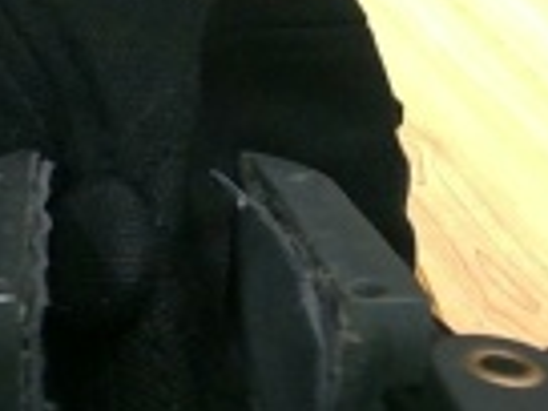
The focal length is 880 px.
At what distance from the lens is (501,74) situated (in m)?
0.478

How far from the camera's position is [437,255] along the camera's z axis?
0.426 m

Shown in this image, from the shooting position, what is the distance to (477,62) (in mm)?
478

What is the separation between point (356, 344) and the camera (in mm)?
78

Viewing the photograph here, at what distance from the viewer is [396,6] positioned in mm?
483

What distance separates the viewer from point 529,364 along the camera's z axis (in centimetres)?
7.8

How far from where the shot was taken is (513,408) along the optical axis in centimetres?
7.2
